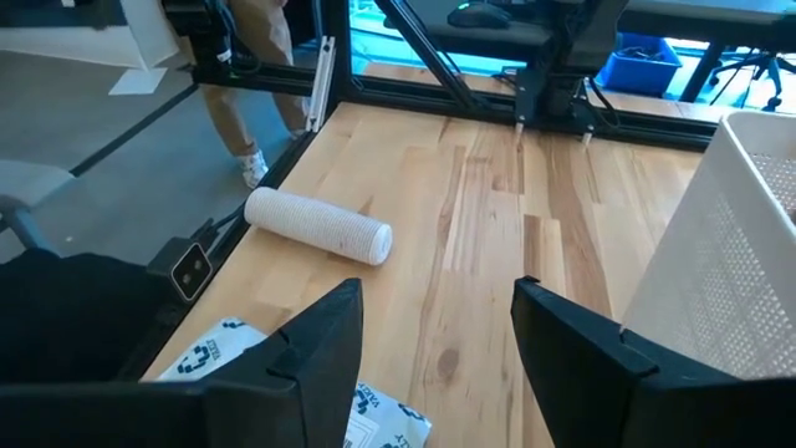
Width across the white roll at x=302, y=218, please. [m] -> 0.046 metres
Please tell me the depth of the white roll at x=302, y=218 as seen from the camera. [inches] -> 16.8 inches
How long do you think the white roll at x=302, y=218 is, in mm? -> 166 millimetres
